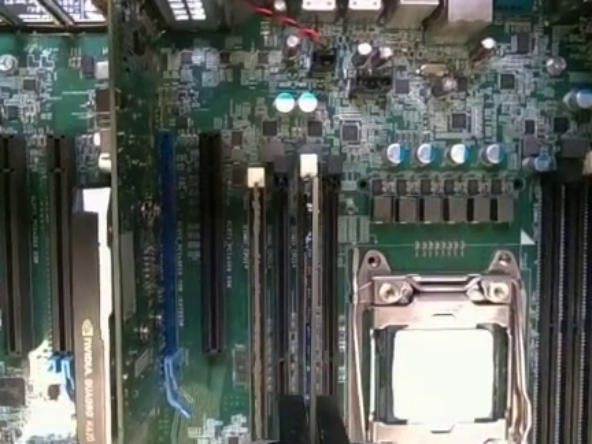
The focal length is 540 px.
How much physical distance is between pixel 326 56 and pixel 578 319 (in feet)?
0.501

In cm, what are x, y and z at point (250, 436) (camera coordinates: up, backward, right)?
(-9.2, -22.6, -2.0)

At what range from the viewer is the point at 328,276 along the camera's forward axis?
0.225 metres

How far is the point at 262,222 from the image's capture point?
0.725 ft

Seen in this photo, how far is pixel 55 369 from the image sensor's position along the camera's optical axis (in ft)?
0.676

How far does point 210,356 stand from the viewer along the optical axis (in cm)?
22.6

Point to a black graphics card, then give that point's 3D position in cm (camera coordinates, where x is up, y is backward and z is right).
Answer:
(97,325), at (-3.0, -15.4, -5.8)

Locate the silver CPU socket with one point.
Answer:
(443, 372)

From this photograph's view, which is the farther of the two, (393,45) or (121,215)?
(393,45)

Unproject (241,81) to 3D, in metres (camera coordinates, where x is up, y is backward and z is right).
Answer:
(0.058, -0.226, -0.023)

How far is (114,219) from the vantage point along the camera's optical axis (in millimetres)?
153

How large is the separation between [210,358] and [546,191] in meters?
0.158

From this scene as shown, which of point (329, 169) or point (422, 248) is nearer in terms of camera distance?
point (329, 169)

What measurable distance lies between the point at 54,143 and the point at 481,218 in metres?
0.176

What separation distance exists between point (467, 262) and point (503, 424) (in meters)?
0.071

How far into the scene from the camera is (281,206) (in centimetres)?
22.2

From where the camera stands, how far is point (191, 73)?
224mm

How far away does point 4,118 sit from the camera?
0.715 feet
